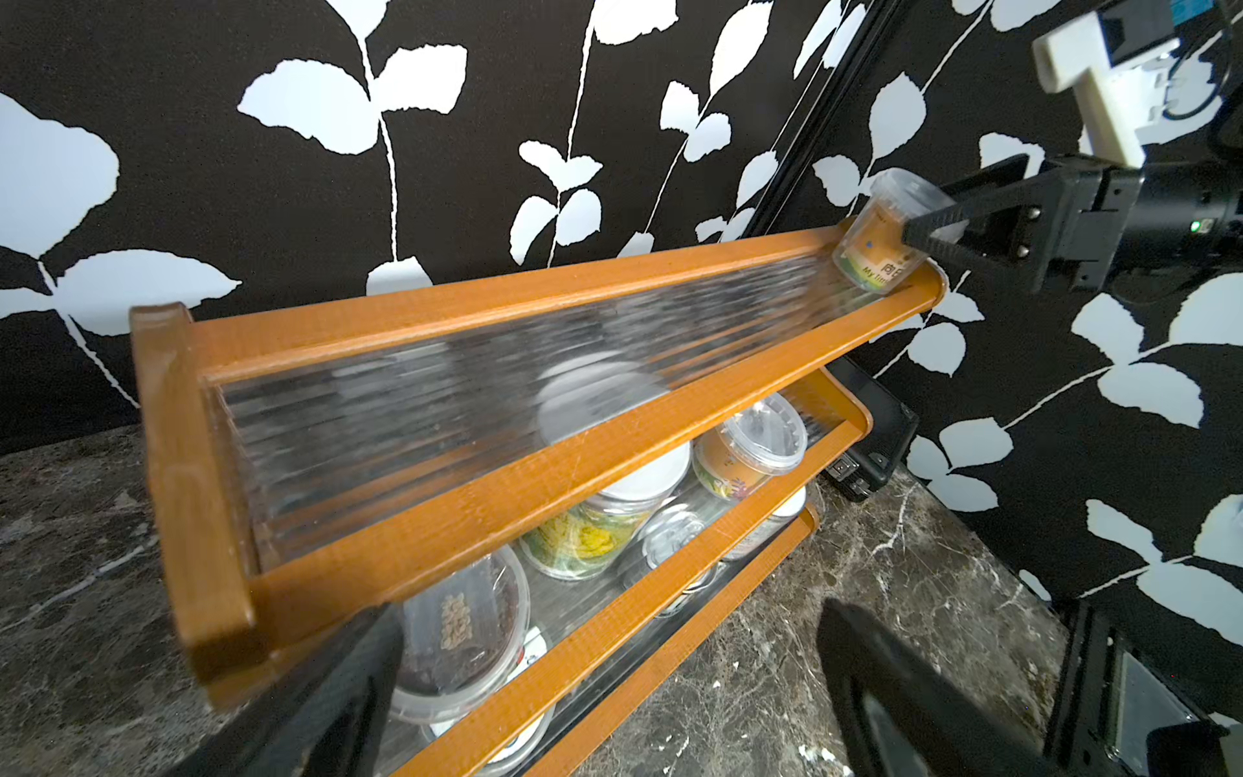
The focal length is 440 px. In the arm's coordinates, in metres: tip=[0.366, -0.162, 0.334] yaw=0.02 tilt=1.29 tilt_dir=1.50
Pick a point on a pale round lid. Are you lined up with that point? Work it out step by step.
Pale round lid: pixel (658, 476)
Where the gripper would land if it went straight down: (509, 750)
Gap right in the picture: about 0.044 m
Gap up in the picture: about 0.086 m
Picture right, in the arm's axes = (cos(yaw), sin(yaw)) = (cos(0.02), sin(0.02)) = (1.000, 0.020)
Picture up, in the arm's axes = (-sin(yaw), cos(yaw)) = (-0.020, 1.000)
Move = gap right * picture right + gap up * picture up = 0.044 * (1.000, 0.020) + 0.086 * (-0.020, 1.000) = (0.042, 0.087) m
New position = tip + move = (0.366, -0.162) + (0.042, 0.087) = (0.408, -0.075) m
Length of the move = sqrt(0.042^2 + 0.087^2) = 0.097 m
Lined up (within 0.02 m)? 0.097 >= 0.02, so no
